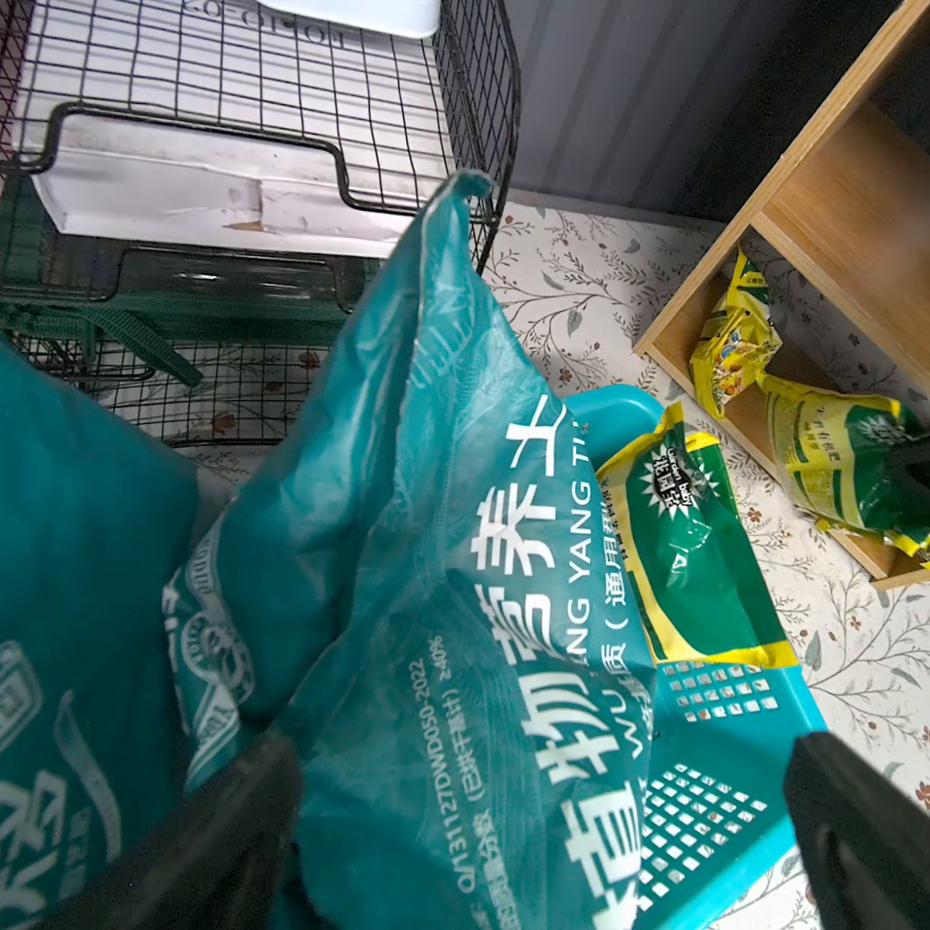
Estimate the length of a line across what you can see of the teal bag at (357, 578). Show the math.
Real size: about 14.0 cm
Edge pixels: (167, 608), (615, 539)
Apparent size = sqrt((615 - 167)^2 + (608 - 539)^2) = 453 px
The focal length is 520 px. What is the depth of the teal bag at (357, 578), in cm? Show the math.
Distance = focal length * real size / apparent size = 520 * 14.0 / 453 = 16.1 cm
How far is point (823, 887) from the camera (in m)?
0.084
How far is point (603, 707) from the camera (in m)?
0.161
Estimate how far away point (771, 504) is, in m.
0.495
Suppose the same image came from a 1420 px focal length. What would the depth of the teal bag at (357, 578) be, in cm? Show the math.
Distance = focal length * real size / apparent size = 1420 * 14.0 / 453 = 43.9 cm
